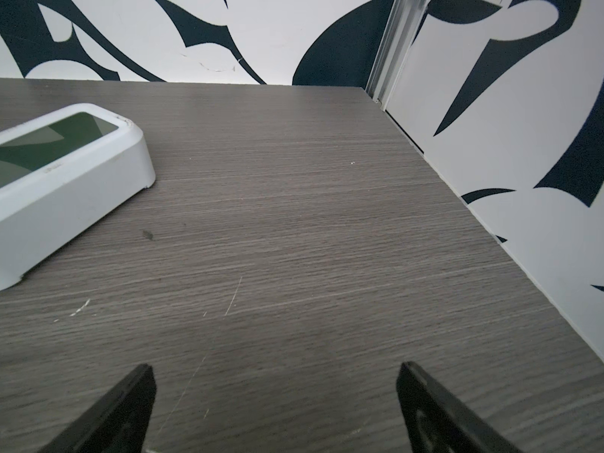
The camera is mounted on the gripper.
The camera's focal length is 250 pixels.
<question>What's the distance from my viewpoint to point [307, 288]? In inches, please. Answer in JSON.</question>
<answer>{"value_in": 7.2}</answer>
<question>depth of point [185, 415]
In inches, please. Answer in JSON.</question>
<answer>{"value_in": 4.9}</answer>
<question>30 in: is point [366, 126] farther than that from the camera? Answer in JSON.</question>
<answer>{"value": false}</answer>
